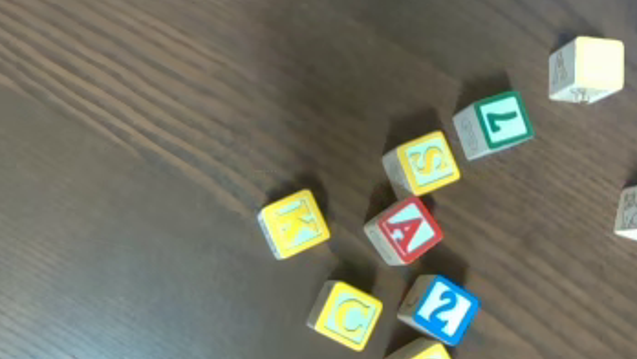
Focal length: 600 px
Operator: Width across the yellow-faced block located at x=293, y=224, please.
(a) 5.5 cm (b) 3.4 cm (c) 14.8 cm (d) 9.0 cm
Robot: b
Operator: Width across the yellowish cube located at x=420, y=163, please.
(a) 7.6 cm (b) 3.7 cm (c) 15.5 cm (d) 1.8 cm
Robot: b
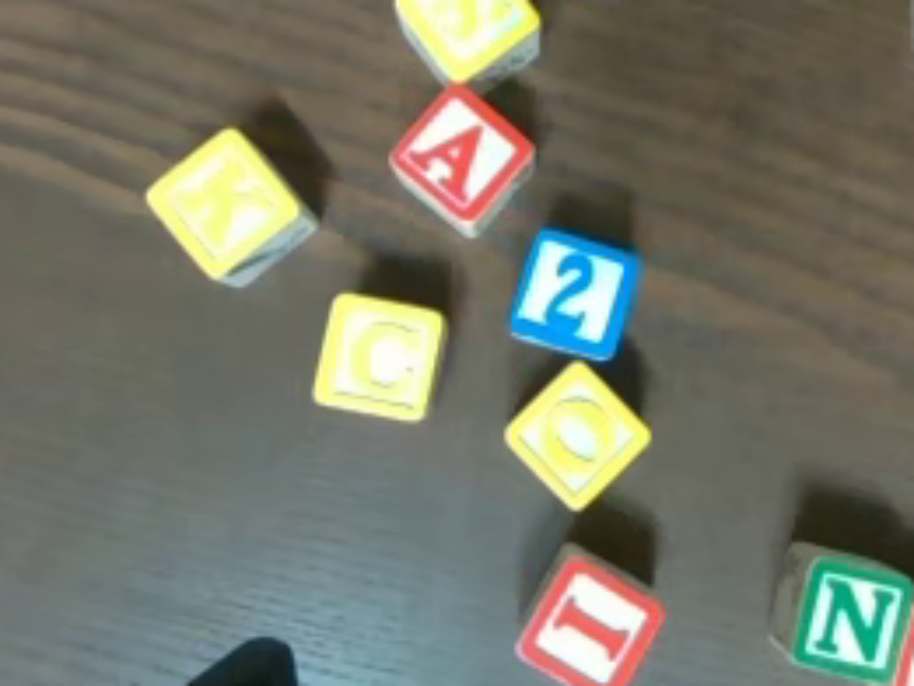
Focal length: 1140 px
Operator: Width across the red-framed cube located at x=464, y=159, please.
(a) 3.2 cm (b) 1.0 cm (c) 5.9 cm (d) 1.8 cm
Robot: a
